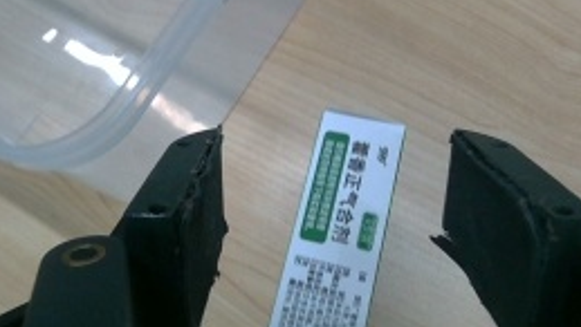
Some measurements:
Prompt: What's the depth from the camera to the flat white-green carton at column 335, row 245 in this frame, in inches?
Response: 5.8 in

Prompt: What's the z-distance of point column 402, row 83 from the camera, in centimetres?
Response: 26.3 cm

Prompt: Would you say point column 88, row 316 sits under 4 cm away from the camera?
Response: no

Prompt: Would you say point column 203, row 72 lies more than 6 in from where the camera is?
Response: yes

